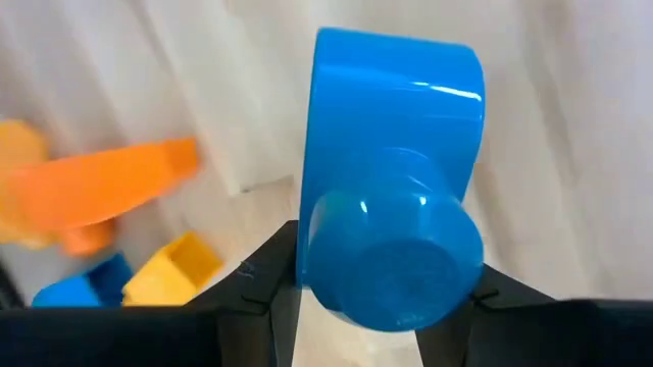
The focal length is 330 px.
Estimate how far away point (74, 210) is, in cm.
18.6
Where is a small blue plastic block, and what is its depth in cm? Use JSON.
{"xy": [391, 245], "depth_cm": 4.8}
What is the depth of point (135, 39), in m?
0.19
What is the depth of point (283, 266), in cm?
7.2
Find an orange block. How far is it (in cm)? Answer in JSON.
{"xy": [76, 190], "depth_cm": 18.3}
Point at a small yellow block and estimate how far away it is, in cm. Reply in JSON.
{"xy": [185, 264], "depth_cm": 19.0}
